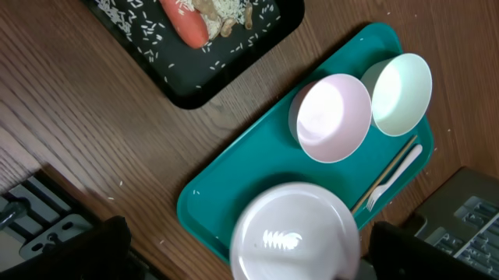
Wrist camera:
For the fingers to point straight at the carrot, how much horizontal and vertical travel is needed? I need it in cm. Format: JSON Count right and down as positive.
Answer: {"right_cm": -6.1, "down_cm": -6.4}
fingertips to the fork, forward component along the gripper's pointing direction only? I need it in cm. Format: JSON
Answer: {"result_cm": 31.1}
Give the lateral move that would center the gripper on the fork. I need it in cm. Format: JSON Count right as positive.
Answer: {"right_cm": 24.5}
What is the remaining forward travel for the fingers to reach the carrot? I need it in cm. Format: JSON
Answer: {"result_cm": 21.3}
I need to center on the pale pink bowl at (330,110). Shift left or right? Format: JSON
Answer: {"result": "right"}
